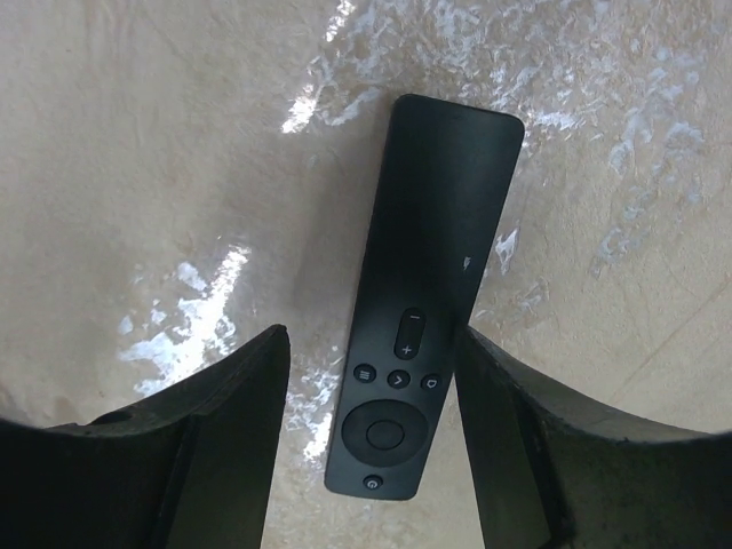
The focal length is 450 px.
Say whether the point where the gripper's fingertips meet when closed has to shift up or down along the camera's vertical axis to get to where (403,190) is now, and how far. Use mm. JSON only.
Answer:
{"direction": "up", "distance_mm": 45}

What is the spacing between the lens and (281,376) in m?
0.136

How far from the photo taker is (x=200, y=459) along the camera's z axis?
7.5 cm

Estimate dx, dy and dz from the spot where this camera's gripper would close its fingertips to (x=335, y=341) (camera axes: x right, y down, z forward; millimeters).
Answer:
(-13, 4, 16)

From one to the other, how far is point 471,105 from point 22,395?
7.64 inches

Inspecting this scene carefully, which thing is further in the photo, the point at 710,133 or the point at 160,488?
the point at 710,133

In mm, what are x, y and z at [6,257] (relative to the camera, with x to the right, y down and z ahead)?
(-124, -8, 149)

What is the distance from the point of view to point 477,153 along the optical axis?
0.421 ft

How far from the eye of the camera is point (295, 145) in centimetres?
13.8

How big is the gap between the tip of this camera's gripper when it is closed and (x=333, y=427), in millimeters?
54

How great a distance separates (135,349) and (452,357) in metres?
0.115

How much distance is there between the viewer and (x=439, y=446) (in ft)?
0.615

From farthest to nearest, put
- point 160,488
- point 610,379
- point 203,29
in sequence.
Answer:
1. point 610,379
2. point 203,29
3. point 160,488

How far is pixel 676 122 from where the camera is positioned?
139 millimetres

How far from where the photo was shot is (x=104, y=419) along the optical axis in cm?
7.6

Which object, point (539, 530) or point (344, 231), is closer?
point (539, 530)

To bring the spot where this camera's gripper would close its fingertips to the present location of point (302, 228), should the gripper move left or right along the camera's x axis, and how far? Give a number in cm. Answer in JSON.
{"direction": "left", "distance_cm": 2.2}

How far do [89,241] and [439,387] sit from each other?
128 mm

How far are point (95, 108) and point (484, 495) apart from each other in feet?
0.498

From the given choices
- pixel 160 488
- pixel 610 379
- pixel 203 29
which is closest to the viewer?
pixel 160 488

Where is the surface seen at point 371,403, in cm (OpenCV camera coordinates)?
(-0.1, 4.3, 16.0)

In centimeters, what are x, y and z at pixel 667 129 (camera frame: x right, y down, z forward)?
(9.2, -4.8, 14.0)

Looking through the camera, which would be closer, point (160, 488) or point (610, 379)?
point (160, 488)

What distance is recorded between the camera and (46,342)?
0.162 m

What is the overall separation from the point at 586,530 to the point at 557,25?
0.422 ft

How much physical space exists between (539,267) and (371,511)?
13.1 cm

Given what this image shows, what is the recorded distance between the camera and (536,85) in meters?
0.134
